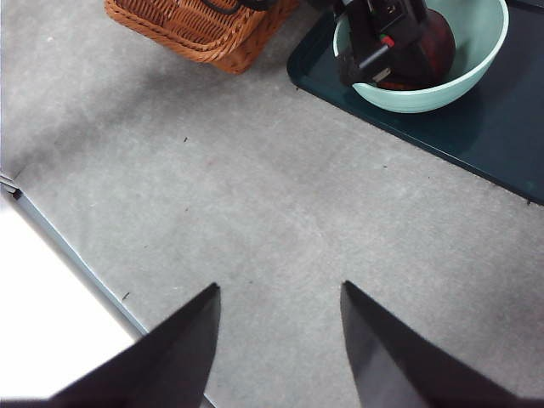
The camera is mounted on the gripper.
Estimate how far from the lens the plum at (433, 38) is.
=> 26.8 cm.
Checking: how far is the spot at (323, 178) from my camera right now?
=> 32.5 cm.
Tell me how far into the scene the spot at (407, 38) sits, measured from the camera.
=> 24.9 cm.
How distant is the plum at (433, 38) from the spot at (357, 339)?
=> 24.1 cm.
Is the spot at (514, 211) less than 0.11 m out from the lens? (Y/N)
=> N.
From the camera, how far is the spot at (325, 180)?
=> 32.4 cm.
